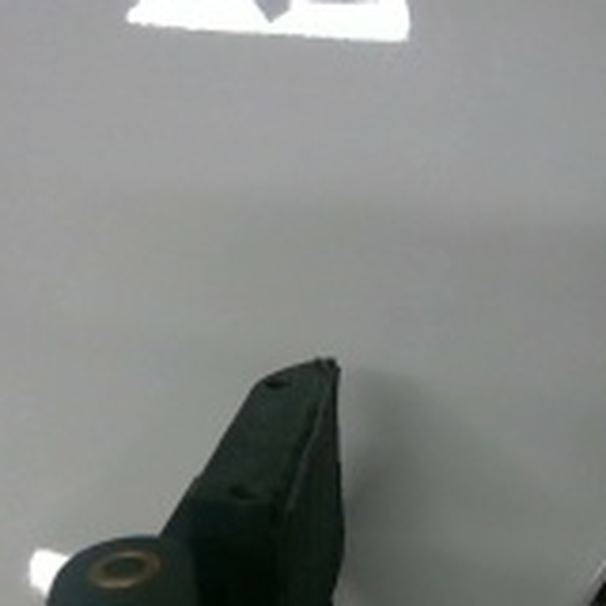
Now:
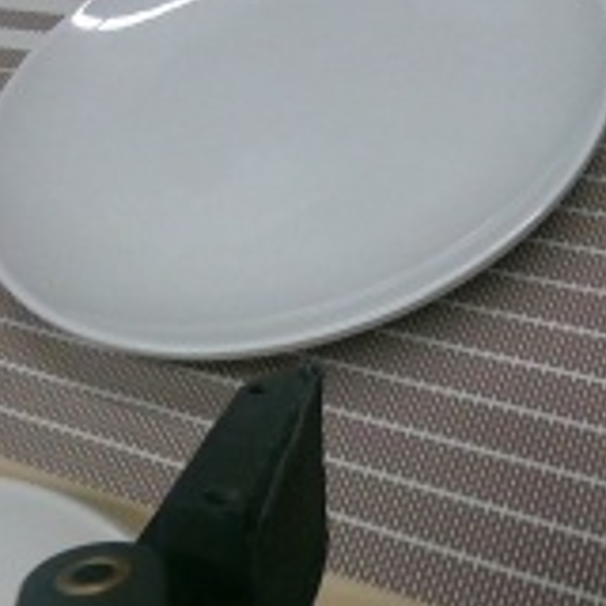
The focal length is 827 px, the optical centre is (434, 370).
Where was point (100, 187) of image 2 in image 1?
out of view
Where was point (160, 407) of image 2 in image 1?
out of view
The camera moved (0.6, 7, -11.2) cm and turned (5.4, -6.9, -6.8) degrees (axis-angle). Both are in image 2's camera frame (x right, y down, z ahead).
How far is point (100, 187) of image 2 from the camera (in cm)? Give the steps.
Match in image 1: out of view, so can't triangulate
Depth by eye ≈ 26.0 cm
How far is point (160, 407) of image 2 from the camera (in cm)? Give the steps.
Match in image 1: out of view, so can't triangulate
Depth by eye ≈ 21.7 cm
